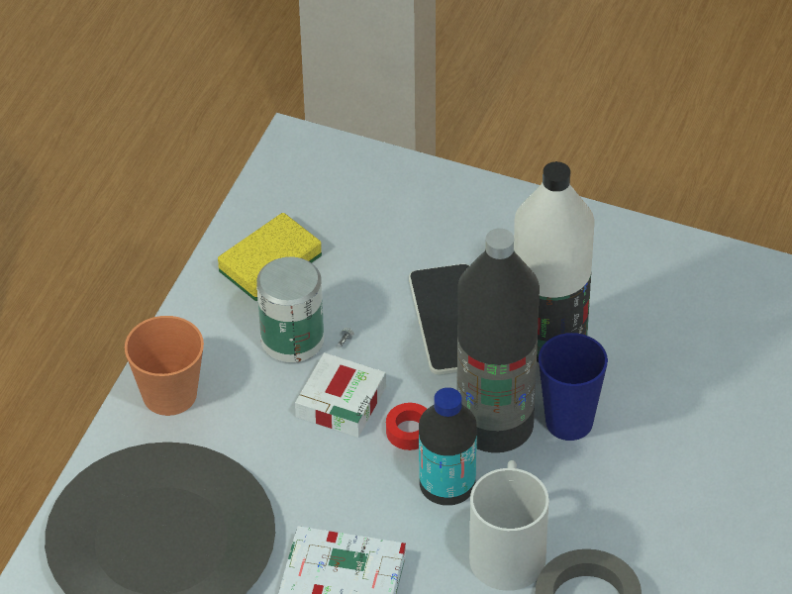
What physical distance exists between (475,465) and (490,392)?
3.36 inches

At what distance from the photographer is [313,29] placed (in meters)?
4.302

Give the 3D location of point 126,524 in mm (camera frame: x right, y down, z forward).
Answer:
(-299, 251, 3048)

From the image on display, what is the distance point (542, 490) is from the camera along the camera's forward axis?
2949mm

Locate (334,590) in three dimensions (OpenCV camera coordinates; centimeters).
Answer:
(-6.7, 31.6, 296.3)

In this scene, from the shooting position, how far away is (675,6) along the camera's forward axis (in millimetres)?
4853

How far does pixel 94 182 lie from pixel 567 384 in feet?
5.655

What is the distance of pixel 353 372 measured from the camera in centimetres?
315.7

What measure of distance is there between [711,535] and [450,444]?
310 millimetres

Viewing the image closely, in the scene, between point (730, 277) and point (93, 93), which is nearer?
point (730, 277)

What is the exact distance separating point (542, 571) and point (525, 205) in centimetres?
40.0

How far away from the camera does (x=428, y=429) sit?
2.991m

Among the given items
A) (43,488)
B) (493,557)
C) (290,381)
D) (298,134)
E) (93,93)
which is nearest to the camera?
(493,557)

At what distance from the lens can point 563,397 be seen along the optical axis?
3054mm

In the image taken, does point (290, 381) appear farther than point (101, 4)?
No

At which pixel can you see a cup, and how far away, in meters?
(571, 383), 3.132 meters

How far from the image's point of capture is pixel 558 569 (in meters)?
2.976

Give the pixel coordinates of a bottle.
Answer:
[498,344]

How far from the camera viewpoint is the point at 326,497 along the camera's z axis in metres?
3.074
